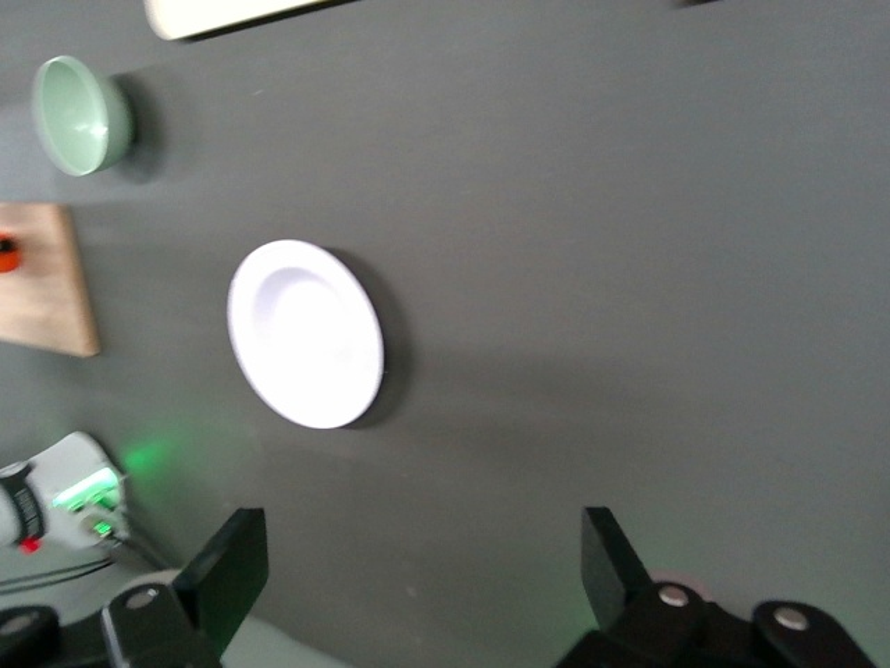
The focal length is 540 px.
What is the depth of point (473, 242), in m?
0.515
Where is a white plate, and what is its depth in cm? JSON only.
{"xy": [303, 327], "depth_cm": 62.8}
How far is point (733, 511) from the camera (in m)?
0.470
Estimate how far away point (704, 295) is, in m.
0.435
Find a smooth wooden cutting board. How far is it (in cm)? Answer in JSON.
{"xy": [45, 305], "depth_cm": 88.1}
